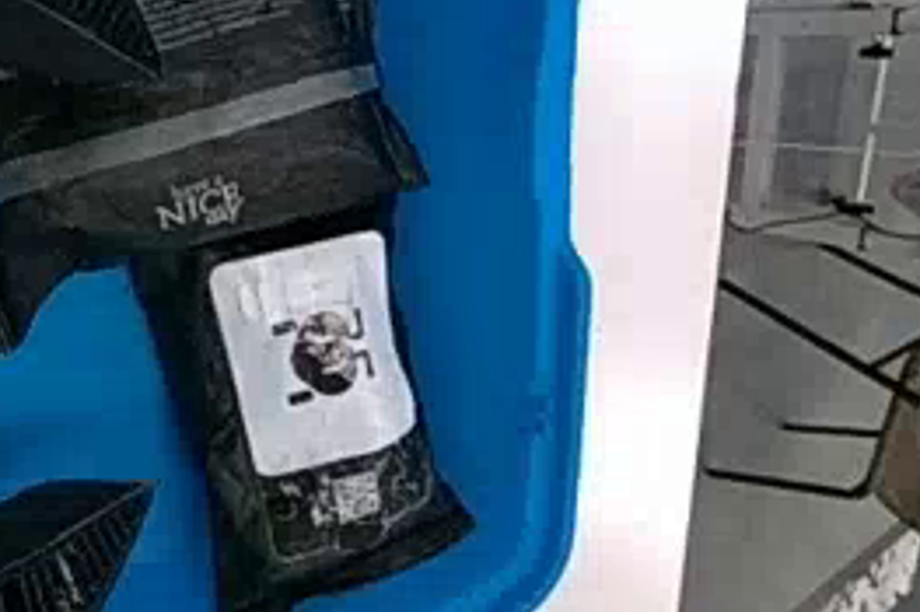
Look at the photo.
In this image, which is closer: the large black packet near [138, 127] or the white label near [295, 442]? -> The large black packet.
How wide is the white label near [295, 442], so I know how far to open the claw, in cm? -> About 5.0 cm.
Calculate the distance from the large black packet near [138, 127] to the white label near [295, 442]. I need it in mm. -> About 100 mm.
